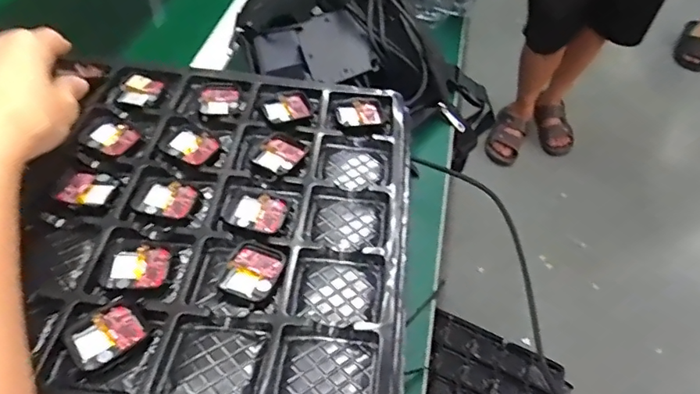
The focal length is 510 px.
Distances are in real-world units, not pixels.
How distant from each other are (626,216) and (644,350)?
489 millimetres

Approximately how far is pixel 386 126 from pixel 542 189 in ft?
3.897

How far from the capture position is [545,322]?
51.50 inches

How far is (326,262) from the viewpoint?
1.203 ft

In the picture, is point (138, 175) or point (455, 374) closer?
point (138, 175)

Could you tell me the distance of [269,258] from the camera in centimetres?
35.6

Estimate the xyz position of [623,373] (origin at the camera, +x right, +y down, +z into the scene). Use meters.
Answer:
(0.658, 0.423, 1.237)

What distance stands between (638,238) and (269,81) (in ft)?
4.736

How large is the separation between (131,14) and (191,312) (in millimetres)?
1240

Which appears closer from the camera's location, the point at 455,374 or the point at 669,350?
the point at 455,374

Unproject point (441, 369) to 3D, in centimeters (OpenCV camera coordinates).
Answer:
(18.0, 33.7, 100.7)

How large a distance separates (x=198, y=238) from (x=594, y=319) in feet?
4.024

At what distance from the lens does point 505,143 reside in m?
1.564

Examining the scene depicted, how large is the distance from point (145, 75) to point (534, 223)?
1.168 meters

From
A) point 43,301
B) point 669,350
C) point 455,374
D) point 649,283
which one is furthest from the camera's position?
point 649,283

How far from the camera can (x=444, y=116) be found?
2.009ft

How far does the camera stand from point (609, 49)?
1.486 metres

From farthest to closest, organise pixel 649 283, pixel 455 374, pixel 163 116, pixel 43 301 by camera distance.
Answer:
pixel 649 283, pixel 455 374, pixel 163 116, pixel 43 301

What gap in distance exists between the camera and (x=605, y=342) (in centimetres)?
126.7

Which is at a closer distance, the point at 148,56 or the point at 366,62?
the point at 366,62

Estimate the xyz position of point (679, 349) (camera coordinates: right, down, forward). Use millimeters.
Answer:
(772, 356, 1207)

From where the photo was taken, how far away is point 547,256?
4.499 feet

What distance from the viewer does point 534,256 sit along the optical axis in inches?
53.89
